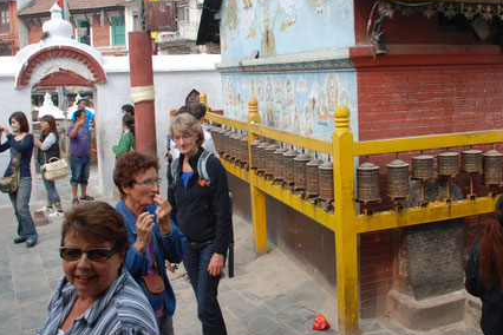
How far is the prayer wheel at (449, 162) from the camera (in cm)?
509.4
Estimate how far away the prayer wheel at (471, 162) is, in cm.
528.9
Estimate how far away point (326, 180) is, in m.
4.934
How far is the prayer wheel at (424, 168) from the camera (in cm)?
501.2
